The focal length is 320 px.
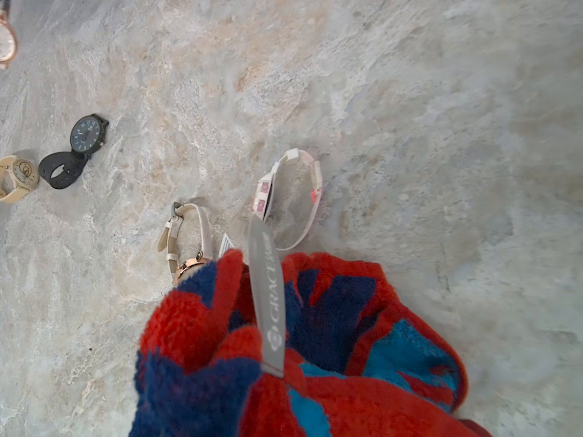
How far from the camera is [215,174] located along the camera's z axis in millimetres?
282

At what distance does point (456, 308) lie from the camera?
235 millimetres

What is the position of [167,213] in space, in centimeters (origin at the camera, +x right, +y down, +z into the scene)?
(-11.6, -0.5, 28.5)

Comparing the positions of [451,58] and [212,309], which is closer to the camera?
[212,309]

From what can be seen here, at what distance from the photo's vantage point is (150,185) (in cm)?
29.2

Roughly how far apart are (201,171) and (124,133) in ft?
0.331

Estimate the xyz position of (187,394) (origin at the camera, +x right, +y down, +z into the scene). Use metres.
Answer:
(-0.023, 0.037, 0.067)

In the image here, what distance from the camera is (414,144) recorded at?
258mm

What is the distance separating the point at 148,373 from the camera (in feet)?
0.231

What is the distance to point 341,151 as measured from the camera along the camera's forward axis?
10.49 inches

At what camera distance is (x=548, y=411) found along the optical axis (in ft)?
0.718

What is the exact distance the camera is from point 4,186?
33.1 cm

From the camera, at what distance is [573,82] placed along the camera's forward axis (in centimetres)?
24.9

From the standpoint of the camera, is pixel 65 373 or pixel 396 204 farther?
pixel 65 373

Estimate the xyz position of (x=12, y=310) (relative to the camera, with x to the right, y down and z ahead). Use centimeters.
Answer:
(-31.3, 9.6, 29.9)

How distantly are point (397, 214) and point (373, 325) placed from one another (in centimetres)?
7.8

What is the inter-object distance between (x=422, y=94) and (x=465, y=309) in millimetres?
138

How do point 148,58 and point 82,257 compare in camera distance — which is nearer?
point 82,257

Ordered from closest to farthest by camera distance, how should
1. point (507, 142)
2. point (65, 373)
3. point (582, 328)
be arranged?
point (582, 328) → point (507, 142) → point (65, 373)

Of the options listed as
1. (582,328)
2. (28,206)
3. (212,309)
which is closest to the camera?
(212,309)

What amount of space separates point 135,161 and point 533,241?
0.307 meters

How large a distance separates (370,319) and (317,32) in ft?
0.701

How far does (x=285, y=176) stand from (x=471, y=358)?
0.165m
